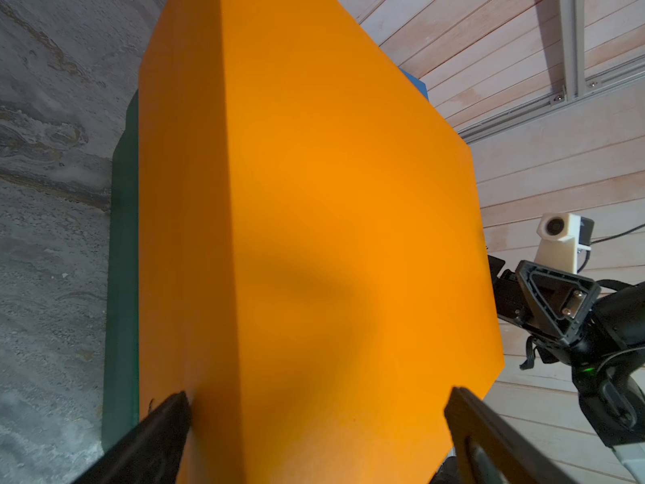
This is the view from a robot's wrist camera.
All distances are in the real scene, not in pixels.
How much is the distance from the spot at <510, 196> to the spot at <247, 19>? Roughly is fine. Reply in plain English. approx 33 inches
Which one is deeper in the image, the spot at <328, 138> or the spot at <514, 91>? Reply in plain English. The spot at <514, 91> is farther.
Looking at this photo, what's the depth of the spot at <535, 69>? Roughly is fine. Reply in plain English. Roughly 25 inches from the viewpoint.
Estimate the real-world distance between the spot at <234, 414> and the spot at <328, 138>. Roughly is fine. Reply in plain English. About 4 inches, straight-line.
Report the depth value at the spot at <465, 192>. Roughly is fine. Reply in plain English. I'd estimate 11 inches.
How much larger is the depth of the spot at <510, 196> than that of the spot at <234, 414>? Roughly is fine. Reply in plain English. I'd say 26 inches.
